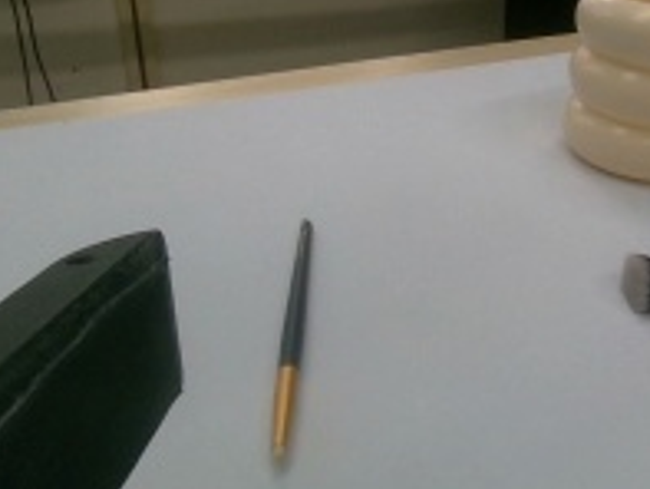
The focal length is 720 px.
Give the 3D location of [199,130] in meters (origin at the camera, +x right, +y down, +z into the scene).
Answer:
(-0.074, -0.070, 0.449)

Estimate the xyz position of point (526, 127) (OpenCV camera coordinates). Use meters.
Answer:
(0.132, -0.077, 0.451)

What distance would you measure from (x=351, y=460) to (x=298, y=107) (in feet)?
0.988

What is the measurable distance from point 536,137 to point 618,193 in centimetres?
8.1

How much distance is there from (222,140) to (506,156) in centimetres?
16.9

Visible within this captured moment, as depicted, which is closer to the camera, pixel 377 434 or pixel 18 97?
pixel 377 434

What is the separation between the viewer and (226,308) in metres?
0.295

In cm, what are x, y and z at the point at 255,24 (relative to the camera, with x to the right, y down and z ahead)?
(-15.1, -49.3, 162.3)

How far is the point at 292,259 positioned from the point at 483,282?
0.085 meters

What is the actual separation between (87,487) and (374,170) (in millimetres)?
335

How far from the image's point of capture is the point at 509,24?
1506 millimetres

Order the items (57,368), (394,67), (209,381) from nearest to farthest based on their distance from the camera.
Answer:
(57,368)
(209,381)
(394,67)

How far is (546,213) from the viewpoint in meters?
0.355

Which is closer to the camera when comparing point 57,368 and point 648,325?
point 57,368

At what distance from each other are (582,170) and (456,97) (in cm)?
13.2

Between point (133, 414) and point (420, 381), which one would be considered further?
point (420, 381)

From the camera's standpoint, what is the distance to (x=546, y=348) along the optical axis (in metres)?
0.265

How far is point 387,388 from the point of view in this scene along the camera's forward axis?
0.829 feet

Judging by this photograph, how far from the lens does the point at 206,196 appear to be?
377 mm

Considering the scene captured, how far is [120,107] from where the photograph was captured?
54.0 centimetres

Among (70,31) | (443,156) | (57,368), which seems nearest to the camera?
(57,368)

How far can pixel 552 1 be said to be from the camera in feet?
4.642

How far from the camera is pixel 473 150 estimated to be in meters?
0.422
